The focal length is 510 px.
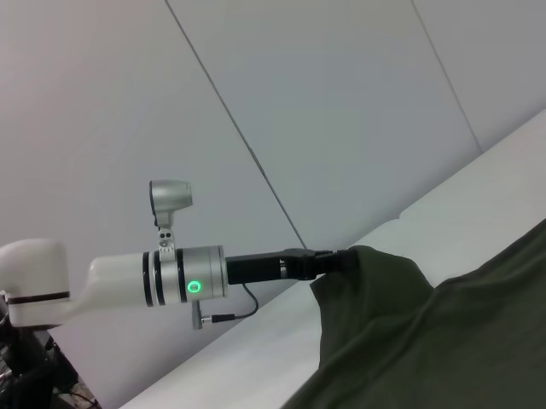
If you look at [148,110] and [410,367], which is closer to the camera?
[410,367]

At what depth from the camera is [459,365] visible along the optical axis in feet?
1.403

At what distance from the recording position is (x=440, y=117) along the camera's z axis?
940 millimetres

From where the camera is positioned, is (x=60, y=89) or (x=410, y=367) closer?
(x=410, y=367)

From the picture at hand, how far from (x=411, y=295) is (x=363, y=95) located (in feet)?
1.436

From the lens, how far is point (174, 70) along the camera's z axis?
2.542 ft

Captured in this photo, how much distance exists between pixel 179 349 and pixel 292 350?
25.4cm

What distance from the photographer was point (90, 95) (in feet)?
2.422

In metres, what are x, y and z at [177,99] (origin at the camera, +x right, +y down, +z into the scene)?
(-0.152, -0.162, 0.780)

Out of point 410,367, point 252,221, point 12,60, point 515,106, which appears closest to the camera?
point 410,367

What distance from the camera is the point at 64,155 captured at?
28.93 inches

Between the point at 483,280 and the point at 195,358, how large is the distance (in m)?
0.437

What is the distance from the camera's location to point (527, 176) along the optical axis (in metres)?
0.737

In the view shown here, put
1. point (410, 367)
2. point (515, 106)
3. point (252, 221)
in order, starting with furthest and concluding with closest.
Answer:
1. point (515, 106)
2. point (252, 221)
3. point (410, 367)

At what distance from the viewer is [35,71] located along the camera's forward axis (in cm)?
71.2

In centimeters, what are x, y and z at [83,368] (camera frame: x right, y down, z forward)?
(-28.7, 23.9, 77.0)

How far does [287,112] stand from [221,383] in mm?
431

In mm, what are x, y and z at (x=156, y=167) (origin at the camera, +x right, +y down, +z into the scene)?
(-182, -60, 779)

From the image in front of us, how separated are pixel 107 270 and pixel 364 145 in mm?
518

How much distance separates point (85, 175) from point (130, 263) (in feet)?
0.877

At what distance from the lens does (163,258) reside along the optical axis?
54.1cm

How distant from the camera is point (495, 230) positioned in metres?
0.639
